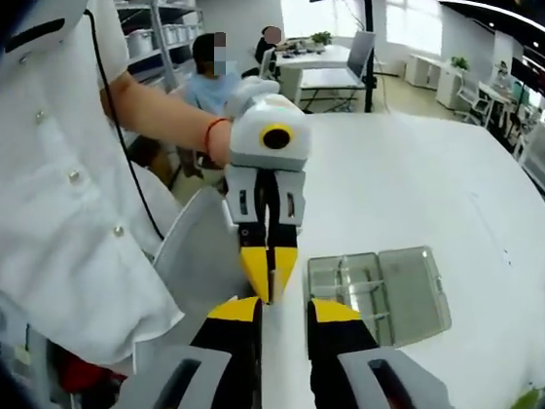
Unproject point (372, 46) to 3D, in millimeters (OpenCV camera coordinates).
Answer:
(370, -616, 549)

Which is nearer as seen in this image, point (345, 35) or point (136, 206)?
point (136, 206)

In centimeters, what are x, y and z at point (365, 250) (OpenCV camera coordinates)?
(17.3, 8.7, 35.2)

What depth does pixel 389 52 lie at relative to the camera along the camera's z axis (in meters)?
3.151

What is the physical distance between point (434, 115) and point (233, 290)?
11.359 ft

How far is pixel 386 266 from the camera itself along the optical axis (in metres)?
0.294

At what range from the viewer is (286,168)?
0.665 ft

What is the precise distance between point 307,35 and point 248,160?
16.008 ft

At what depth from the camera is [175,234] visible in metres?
0.269

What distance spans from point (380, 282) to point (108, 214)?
373 mm

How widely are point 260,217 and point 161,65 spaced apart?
8.221ft

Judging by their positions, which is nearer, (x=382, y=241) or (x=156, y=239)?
(x=156, y=239)

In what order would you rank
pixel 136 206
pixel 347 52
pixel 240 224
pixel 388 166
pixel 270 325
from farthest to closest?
1. pixel 347 52
2. pixel 388 166
3. pixel 270 325
4. pixel 136 206
5. pixel 240 224

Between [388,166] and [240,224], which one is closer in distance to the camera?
[240,224]

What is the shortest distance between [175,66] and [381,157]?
2.400 meters

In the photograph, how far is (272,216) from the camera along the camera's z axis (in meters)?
0.196

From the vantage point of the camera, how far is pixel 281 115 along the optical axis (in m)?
0.155

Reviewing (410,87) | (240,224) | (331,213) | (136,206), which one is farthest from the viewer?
(410,87)

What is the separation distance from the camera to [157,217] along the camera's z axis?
26.2 centimetres

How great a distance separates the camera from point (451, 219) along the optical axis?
34.8 centimetres

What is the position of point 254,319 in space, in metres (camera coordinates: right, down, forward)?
(-0.009, 0.051, 0.080)

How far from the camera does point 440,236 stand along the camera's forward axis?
33.0cm

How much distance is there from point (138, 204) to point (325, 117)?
0.704 m
